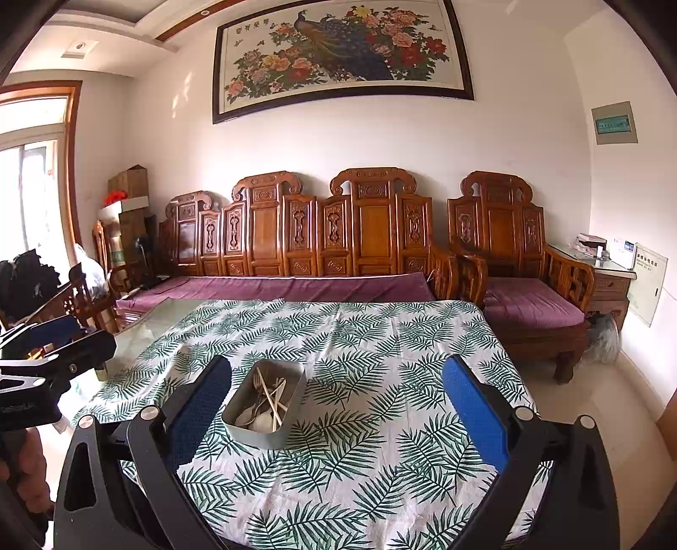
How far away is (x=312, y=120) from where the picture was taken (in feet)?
4.83

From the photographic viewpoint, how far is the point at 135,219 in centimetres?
166.2

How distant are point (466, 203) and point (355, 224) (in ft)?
2.31

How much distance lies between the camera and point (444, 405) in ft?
1.51

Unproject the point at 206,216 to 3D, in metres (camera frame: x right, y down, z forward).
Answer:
(-0.981, -0.445, 1.744)

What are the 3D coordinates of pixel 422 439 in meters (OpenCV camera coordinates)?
(0.154, 0.296, 0.387)

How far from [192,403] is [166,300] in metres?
1.26

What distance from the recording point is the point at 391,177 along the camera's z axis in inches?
57.87

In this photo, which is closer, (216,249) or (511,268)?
(511,268)

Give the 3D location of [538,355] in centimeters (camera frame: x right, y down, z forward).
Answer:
(92.4, 35.7, 90.4)

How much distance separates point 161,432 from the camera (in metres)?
0.06

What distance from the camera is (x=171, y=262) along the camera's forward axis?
6.041ft

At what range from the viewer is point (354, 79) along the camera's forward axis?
4.344 feet

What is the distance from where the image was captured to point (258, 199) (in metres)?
1.65

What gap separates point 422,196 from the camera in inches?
59.28

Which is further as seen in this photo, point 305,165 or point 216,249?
point 216,249

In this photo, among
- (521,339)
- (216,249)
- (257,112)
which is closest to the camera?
(521,339)

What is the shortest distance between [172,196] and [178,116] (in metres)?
0.70

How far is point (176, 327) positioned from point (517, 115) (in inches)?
87.81

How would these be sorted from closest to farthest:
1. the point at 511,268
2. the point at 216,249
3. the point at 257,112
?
the point at 511,268, the point at 257,112, the point at 216,249

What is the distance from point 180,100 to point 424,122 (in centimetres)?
193.4

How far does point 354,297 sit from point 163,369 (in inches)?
35.51
